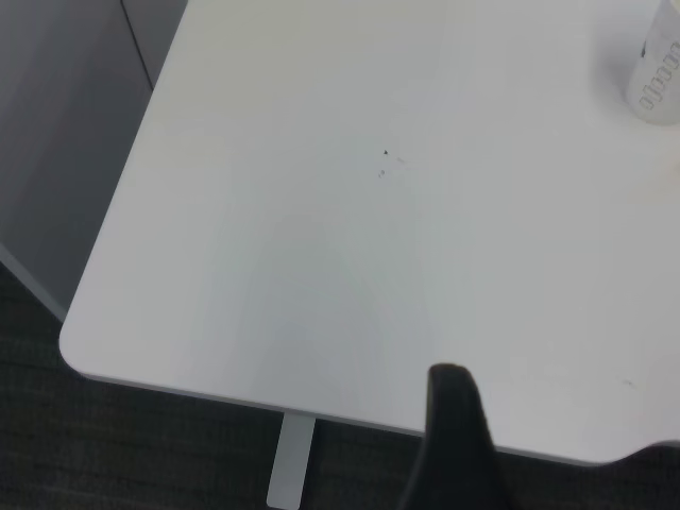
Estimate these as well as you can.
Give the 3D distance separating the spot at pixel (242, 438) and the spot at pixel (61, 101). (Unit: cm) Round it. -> 77 cm.
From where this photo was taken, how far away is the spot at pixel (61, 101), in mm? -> 906 mm.
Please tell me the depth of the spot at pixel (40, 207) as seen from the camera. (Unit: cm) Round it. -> 90 cm.
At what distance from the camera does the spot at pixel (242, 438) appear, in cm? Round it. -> 137 cm.
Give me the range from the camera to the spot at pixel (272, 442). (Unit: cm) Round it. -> 136 cm.
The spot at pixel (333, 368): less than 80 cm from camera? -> Yep.
